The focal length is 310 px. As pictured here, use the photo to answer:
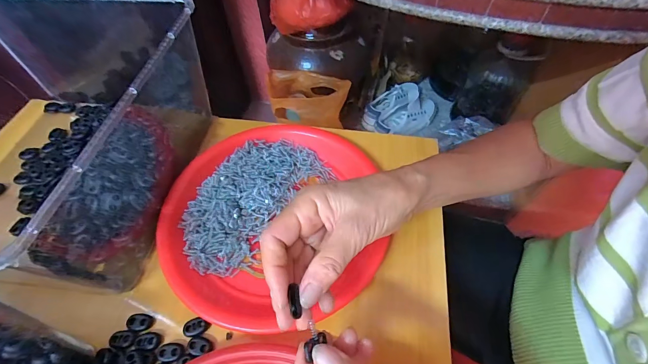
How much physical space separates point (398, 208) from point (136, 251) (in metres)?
0.264

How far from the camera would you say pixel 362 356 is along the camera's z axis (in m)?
0.197

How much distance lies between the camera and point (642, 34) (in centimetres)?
42.6

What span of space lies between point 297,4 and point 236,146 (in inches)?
20.22

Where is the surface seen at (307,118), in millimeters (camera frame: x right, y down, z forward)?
(-42, -162, 791)

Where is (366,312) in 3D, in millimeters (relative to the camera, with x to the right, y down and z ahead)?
(39, 119, 284)

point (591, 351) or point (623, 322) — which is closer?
point (623, 322)

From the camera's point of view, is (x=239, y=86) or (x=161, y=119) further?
(x=239, y=86)

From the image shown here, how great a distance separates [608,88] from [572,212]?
0.616 m

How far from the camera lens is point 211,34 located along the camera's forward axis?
0.961 m

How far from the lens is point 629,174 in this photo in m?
0.240

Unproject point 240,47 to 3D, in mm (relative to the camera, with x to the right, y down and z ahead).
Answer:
(-268, -433, 1001)

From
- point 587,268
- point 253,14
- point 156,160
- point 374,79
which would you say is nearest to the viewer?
point 587,268

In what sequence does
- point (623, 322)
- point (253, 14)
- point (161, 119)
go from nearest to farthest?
point (623, 322) → point (161, 119) → point (253, 14)

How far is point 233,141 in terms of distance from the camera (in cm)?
37.8

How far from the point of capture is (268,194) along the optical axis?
0.341 metres

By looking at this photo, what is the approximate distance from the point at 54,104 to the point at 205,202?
12.61 inches

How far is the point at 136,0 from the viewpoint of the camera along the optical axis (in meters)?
0.338

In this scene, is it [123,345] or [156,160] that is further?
[156,160]

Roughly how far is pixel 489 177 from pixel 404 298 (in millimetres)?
143

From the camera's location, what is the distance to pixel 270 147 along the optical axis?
14.91 inches

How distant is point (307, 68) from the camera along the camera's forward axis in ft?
2.813

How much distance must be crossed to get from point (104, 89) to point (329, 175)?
0.381m
